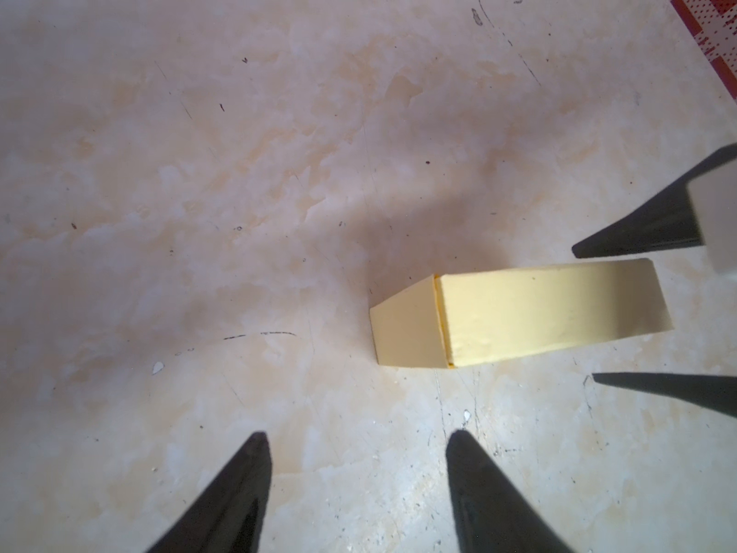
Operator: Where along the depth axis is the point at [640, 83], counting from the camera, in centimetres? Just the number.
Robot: 41.2
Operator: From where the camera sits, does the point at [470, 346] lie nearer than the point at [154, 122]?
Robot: yes
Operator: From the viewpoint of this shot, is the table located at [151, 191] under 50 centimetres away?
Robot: yes
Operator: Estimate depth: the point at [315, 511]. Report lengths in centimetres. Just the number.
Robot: 20.4
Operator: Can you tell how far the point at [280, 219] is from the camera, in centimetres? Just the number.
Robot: 23.7
